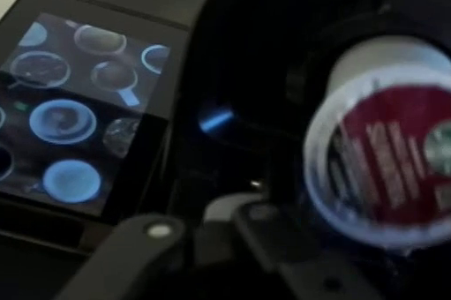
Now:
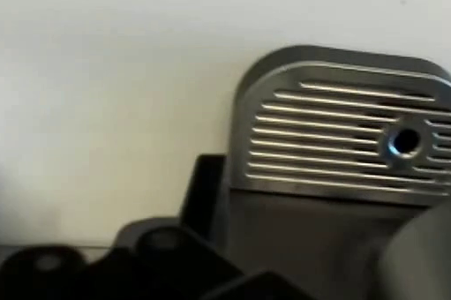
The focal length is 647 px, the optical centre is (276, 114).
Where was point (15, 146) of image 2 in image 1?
out of view
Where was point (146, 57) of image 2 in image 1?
out of view
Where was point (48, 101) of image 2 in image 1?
out of view
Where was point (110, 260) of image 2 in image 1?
on the gripper
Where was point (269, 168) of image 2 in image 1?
out of view
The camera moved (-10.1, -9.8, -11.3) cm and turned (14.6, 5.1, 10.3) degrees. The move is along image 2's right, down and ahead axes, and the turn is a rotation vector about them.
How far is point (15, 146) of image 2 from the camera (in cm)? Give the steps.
Match in image 1: out of view, so can't triangulate
Estimated depth ≈ 55.2 cm
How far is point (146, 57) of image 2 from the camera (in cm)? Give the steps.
Match in image 1: out of view, so can't triangulate
Estimated depth ≈ 52.3 cm
